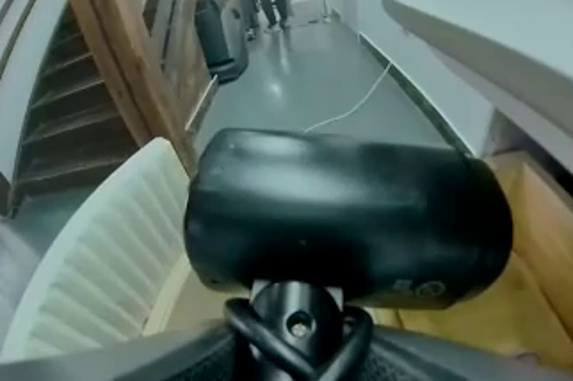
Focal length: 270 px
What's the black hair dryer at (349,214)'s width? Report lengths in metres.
Roughly 0.058 m
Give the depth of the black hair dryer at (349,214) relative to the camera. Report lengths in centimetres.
Roughly 8.7 cm
